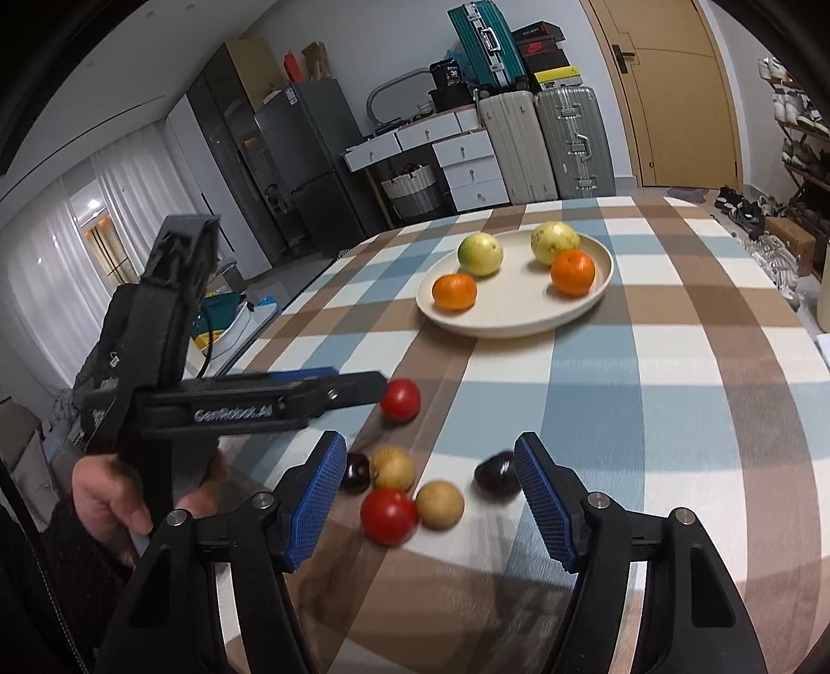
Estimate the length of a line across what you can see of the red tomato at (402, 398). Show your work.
Physical span ≈ 2.8 cm
Opposite edges: (393, 420), (411, 380)
Span in the image = √((411 − 393)² + (420 − 380)²) = 44 px
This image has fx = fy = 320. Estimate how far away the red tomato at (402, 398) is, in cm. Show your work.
Depth = focal length × physical span / span in the image = 320 × 2.8 / 44 = 20.4 cm
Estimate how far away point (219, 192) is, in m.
2.098
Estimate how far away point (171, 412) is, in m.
0.098
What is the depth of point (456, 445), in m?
0.176
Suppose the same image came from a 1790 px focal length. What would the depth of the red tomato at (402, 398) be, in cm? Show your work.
Depth = focal length × physical span / span in the image = 1790 × 2.8 / 44 = 113.9 cm
